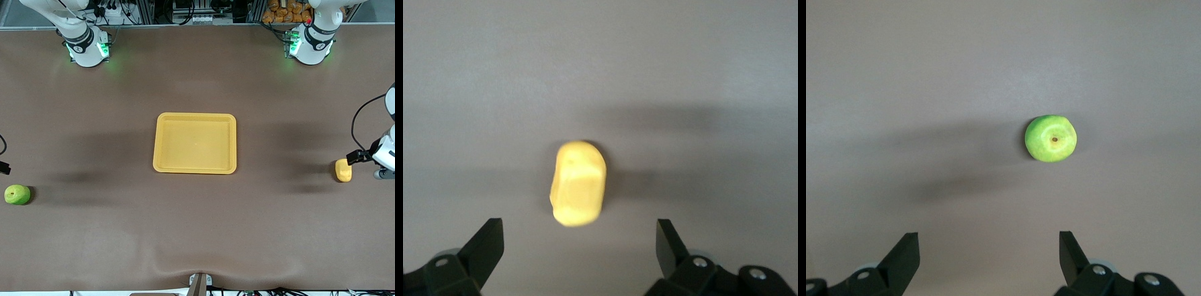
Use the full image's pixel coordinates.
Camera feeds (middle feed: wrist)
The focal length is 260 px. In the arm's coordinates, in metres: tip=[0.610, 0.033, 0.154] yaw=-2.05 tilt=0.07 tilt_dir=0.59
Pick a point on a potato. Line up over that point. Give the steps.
Potato: pixel (577, 192)
Where the gripper would land: (592, 195)
Error right in the picture ≈ -0.014 m
Error up in the picture ≈ 0.004 m
Picture right, in the arm's axes = (cos(yaw), sin(yaw)) = (cos(-2.05), sin(-2.05)) = (-0.461, -0.887)
Picture up, in the arm's axes = (-sin(yaw), cos(yaw)) = (0.887, -0.461)
Move = error right · picture right + error up · picture up = -0.014 · (-0.461, -0.887) + 0.004 · (0.887, -0.461) = (0.010, 0.011) m
Target = tip + move = (0.610, 0.033) + (0.010, 0.011) = (0.620, 0.044) m
Length of the move = √(0.010² + 0.011²) = 0.015 m
Lined up before the move (within 0.02 m)? 0.015 < 0.02, so yes
